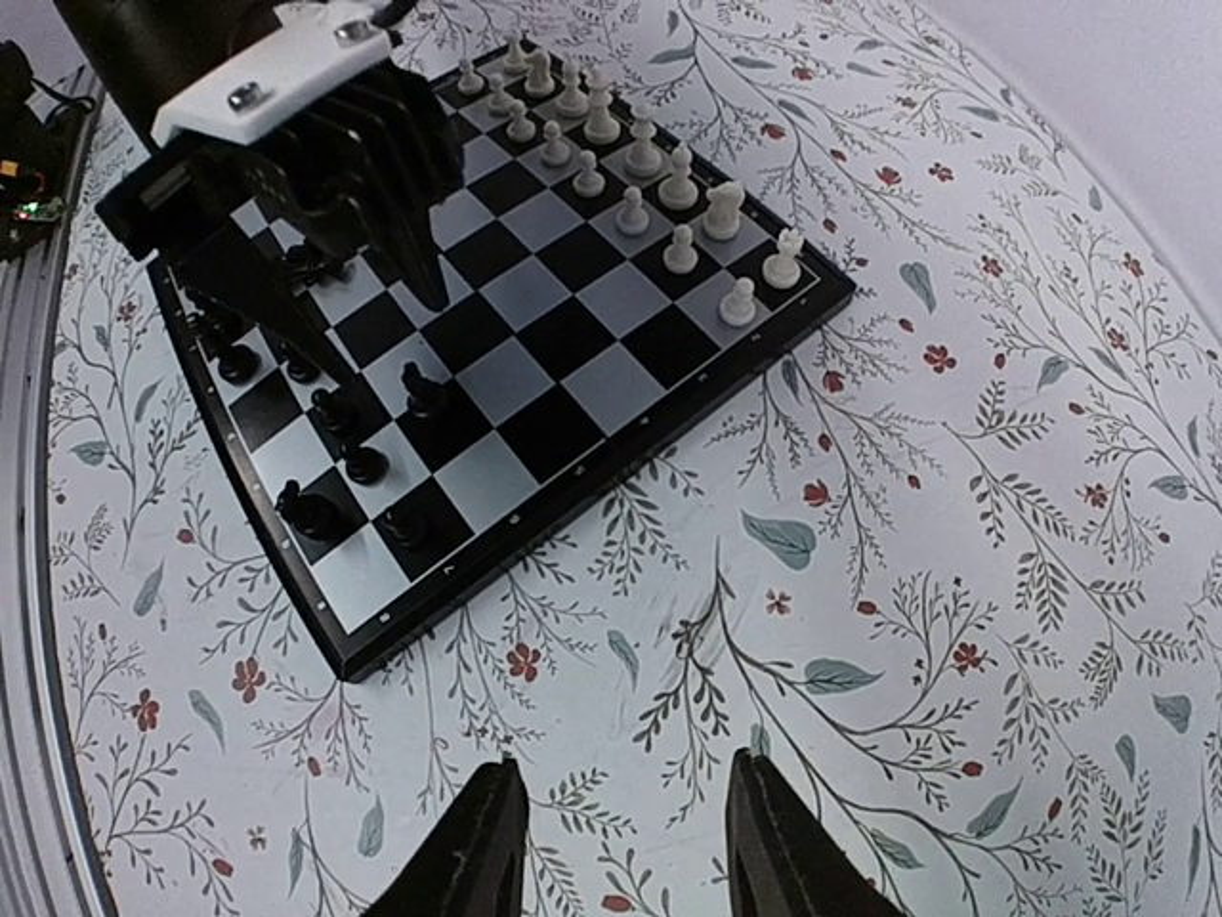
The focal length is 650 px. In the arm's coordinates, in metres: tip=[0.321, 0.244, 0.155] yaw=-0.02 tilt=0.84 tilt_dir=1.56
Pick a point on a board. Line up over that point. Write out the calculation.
Board: at (579, 354)
Going straight down, the gripper lands at: (624, 747)
Gap right in the image ≈ -0.016 m
Gap up in the image ≈ 0.158 m
Image right, in the arm's axes = (cos(yaw), sin(yaw)) = (cos(-0.02), sin(-0.02)) = (1.000, -0.020)
Image up, in the arm's axes = (-sin(yaw), cos(yaw)) = (0.020, 1.000)
Move = gap right × image right + gap up × image up = -0.016 × (1.000, -0.020) + 0.158 × (0.020, 1.000) = (-0.013, 0.158) m
Goal = tip + move = (0.321, 0.244) + (-0.013, 0.158) = (0.308, 0.402) m
Length of the move = √((-0.013)² + 0.158²) = 0.159 m
Lined up before the move (within 0.02 m)? 0.159 ≥ 0.02, so no
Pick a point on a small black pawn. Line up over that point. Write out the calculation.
Small black pawn: at (312, 514)
Going straight down, the gripper lands at: (624, 747)
Gap right in the image ≈ -0.122 m
Gap up in the image ≈ 0.085 m
Image right, in the arm's axes = (cos(yaw), sin(yaw)) = (cos(-0.02), sin(-0.02)) = (1.000, -0.020)
Image up, in the arm's axes = (-sin(yaw), cos(yaw)) = (0.020, 1.000)
Move = gap right × image right + gap up × image up = -0.122 × (1.000, -0.020) + 0.085 × (0.020, 1.000) = (-0.120, 0.087) m
Goal = tip + move = (0.321, 0.244) + (-0.120, 0.087) = (0.201, 0.331) m
Length of the move = √((-0.120)² + 0.087²) = 0.148 m
Lined up before the move (within 0.02 m)? 0.148 ≥ 0.02, so no
